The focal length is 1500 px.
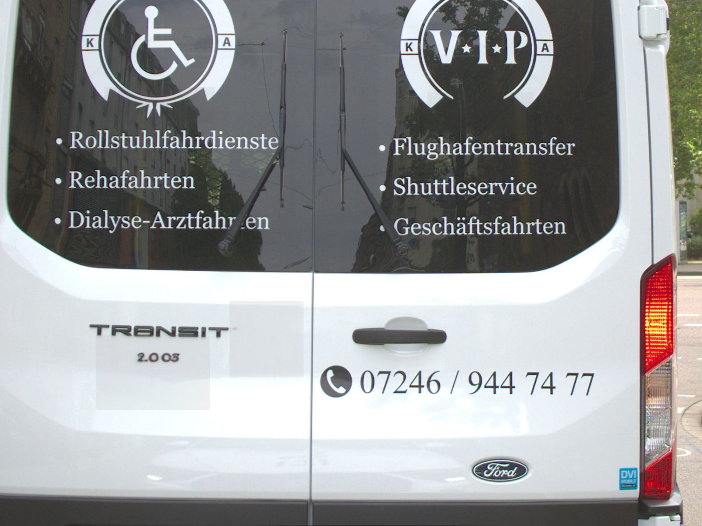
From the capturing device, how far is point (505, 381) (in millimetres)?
3772

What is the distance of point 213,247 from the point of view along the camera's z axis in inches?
153

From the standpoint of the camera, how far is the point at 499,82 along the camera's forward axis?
3.83 metres

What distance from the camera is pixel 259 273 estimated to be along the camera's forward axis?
3.84m

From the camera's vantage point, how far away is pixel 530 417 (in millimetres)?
3719

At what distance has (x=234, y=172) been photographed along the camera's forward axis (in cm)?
379

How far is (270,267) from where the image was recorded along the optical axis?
3.83m

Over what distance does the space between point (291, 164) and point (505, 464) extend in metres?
0.92

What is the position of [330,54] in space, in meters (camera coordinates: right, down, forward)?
(-0.05, -0.52, 3.80)

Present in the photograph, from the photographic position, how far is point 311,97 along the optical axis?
370cm

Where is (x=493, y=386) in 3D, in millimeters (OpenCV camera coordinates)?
(357, 307, 3760)

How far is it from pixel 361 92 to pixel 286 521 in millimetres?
1082

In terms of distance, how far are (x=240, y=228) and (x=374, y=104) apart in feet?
1.50

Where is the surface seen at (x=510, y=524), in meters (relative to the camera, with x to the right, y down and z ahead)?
(0.40, 0.65, 3.76)

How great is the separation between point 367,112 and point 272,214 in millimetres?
351

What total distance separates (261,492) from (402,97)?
106 centimetres

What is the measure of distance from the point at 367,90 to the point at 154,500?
115 cm

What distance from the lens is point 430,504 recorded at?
3.72 metres
